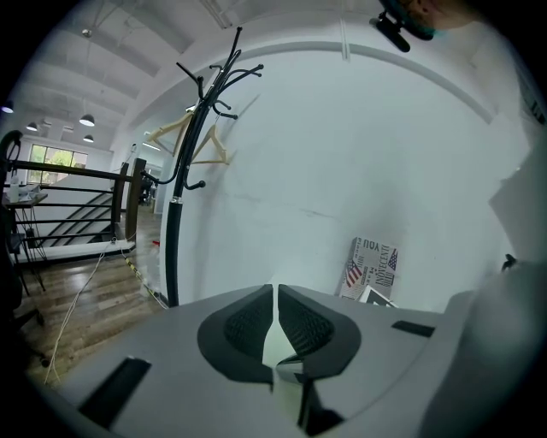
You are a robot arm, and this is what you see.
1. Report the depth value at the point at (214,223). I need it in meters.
about 0.605 meters
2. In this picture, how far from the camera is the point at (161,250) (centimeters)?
about 76.8 centimeters
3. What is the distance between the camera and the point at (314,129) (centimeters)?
about 46.5 centimeters
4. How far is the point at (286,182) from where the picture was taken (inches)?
about 19.7 inches
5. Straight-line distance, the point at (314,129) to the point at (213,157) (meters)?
about 0.524 meters
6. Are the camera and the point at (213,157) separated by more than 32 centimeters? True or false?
true
